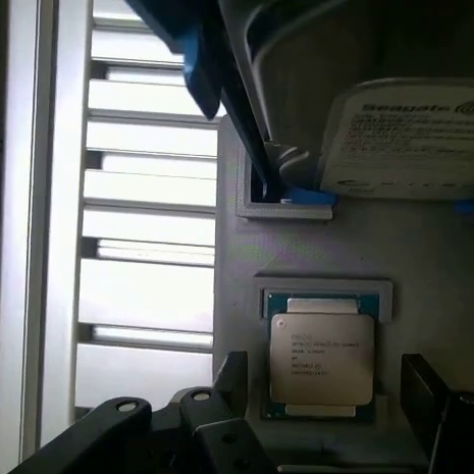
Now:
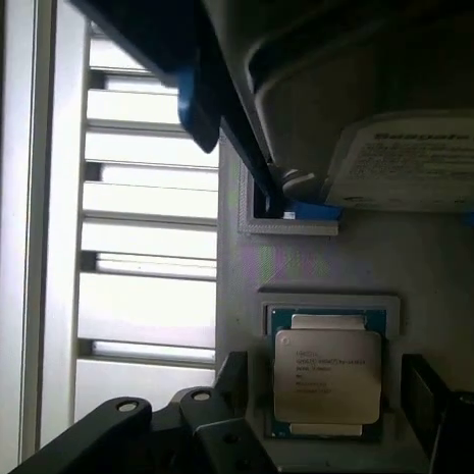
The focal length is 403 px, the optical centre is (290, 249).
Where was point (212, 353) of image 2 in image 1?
[210, 338]
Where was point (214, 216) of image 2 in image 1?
[212, 204]
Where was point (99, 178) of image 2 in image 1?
[100, 167]
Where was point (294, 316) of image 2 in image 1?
[289, 300]
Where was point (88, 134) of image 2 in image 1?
[89, 123]
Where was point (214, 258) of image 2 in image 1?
[212, 245]
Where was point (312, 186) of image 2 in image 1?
[307, 167]
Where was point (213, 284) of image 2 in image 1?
[211, 271]
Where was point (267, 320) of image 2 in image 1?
[264, 304]
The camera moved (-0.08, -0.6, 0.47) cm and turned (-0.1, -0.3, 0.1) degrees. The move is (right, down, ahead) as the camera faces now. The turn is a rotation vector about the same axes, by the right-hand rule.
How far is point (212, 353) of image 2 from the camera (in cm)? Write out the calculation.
Same point in image 1: (210, 338)
Lens distortion: small
Without the rotation = (210, 338) rotated by (0.1, 0.3, -0.1) degrees = (212, 337)
Shift in y = 337 - 353 = -16 px
Pixels from centre = 337 - 249 = 88 px
Depth = (focal length * move down - pixels from centre * move ahead) / shift = (403 * (-0.6) - 88 * 0.47) / (-16) = (-241.8 - 41.36) / (-16) = -283.16 / (-16) = 17.7 cm
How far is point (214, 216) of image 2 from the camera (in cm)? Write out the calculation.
Same point in image 1: (212, 204)
Lens distortion: small
Without the rotation = (212, 204) rotated by (0.1, 0.3, -0.1) degrees = (214, 203)
Shift in y = 203 - 216 = -13 px
Pixels from centre = 203 - 249 = -46 px
Depth = (focal length * move down - pixels from centre * move ahead) / shift = (403 * (-0.6) - (-46) * 0.47) / (-13) = (-241.8 - (-21.62)) / (-13) = -220.18 / (-13) = 16.9 cm
